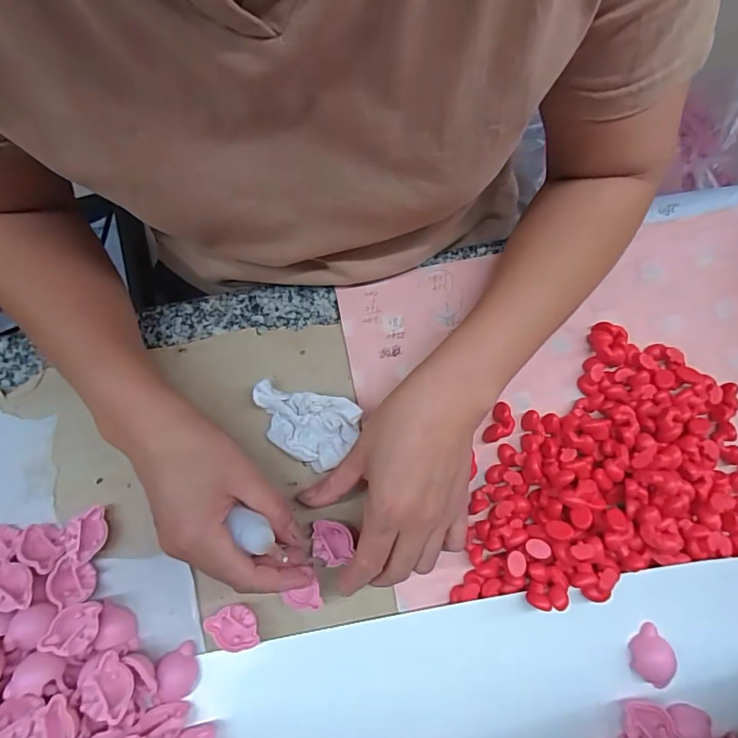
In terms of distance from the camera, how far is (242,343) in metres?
0.365

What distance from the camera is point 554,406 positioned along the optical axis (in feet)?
1.159

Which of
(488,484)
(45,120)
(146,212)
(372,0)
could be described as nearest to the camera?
(372,0)

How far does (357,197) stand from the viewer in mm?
278

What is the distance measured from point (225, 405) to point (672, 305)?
1.193 feet

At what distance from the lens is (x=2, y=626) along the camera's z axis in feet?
0.995

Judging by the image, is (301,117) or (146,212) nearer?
(301,117)

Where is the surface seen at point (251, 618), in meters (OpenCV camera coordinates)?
(-0.081, 0.173, 0.319)

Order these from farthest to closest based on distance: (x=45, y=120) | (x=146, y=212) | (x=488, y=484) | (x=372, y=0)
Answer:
(x=488, y=484) > (x=146, y=212) > (x=45, y=120) > (x=372, y=0)

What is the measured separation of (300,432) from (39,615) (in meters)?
0.208

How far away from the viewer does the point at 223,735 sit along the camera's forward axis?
0.996 ft

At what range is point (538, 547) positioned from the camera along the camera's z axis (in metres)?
0.313

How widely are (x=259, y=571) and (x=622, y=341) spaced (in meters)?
0.307

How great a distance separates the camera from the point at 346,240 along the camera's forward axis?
31.4cm

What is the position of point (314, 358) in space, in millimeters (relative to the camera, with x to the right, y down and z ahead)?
(-43, -8, 363)

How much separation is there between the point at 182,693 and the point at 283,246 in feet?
1.003

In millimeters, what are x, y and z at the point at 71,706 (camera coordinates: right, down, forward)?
(-180, 204, 279)

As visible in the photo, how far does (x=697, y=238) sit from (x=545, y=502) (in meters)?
0.258

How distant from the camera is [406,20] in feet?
0.657

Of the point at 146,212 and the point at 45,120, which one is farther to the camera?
the point at 146,212

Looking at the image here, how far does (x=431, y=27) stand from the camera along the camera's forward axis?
20.3 cm

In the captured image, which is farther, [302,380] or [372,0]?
[302,380]

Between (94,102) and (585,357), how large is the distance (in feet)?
1.160
